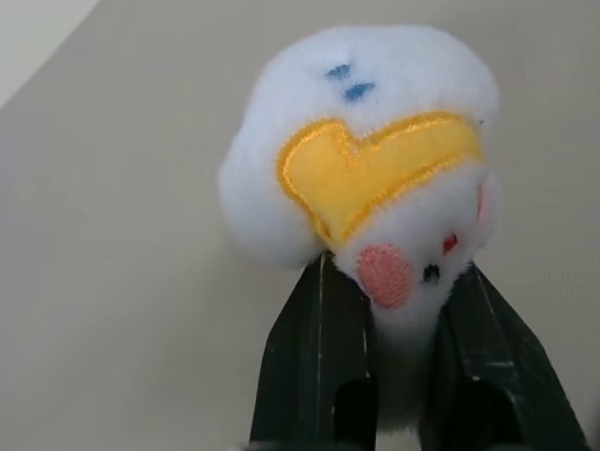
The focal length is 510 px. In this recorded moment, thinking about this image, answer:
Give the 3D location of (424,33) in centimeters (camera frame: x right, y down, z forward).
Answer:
(2.0, -3.1, 7.9)

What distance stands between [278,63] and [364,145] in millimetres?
26

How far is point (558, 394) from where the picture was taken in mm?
61

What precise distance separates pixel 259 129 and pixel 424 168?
2.7 centimetres

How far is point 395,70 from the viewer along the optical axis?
2.91 inches

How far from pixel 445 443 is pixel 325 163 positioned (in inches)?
1.60

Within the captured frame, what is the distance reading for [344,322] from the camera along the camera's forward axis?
0.064 m

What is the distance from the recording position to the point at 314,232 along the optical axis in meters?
0.075

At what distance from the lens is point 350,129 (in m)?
0.071

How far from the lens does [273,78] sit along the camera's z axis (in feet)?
0.272

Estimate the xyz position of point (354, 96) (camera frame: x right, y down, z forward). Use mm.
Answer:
(8, -19, 73)

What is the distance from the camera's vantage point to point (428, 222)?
0.214 feet

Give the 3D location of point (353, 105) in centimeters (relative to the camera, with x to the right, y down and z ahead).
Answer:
(0.8, -1.8, 7.3)

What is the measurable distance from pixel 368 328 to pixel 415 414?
0.020m

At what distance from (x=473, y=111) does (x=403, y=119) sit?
1.3 centimetres

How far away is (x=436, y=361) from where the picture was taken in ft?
0.223

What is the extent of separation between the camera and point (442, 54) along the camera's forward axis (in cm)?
7.6

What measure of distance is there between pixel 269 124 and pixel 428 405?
0.157ft
